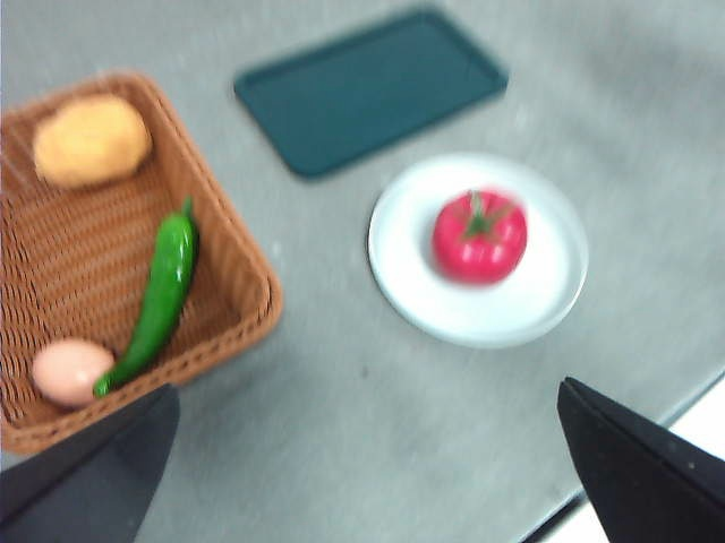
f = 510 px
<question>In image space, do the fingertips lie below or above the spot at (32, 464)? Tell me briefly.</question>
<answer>In the picture, the fingertips are above the spot at (32, 464).</answer>
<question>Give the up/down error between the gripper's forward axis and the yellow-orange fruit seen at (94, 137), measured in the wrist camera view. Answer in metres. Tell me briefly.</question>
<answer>Should be 0.027 metres up.</answer>
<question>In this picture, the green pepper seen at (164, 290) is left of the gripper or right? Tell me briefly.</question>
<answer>Looks like left.</answer>
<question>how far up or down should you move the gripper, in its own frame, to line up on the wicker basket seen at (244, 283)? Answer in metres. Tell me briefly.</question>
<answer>It's 0.073 metres down in the gripper's frame.</answer>
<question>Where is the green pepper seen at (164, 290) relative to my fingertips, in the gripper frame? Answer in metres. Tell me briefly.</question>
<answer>It's 0.156 metres left, 0.077 metres down and 0.253 metres forward.</answer>
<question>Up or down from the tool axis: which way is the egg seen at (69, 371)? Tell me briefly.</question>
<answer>It's down in the gripper's frame.</answer>
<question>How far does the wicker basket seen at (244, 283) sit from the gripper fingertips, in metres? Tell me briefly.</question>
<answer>Roughly 0.282 metres.</answer>
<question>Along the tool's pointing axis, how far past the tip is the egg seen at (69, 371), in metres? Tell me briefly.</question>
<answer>Looks like 0.194 metres.</answer>
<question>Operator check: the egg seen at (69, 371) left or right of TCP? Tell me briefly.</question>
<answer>I'm going with left.</answer>
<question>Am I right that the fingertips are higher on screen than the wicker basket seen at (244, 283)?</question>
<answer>No.</answer>
